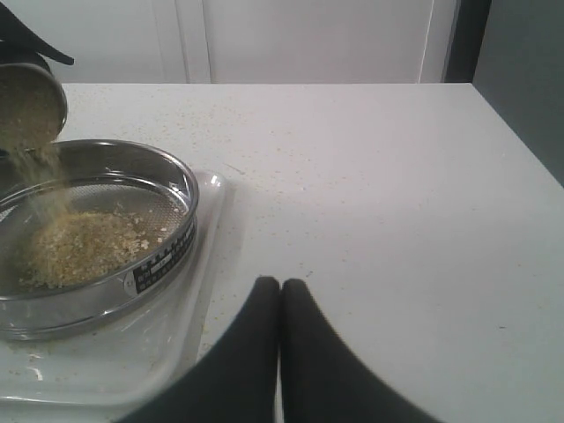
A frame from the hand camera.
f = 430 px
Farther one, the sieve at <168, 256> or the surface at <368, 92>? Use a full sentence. Of the sieve at <168, 256> and the surface at <368, 92>, the one sitting further away is the surface at <368, 92>.
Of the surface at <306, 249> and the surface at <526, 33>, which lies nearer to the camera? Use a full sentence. The nearer to the camera, of the surface at <306, 249> and the surface at <526, 33>, is the surface at <306, 249>.
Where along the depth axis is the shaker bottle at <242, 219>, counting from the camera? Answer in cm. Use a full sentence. I don't see a shaker bottle.
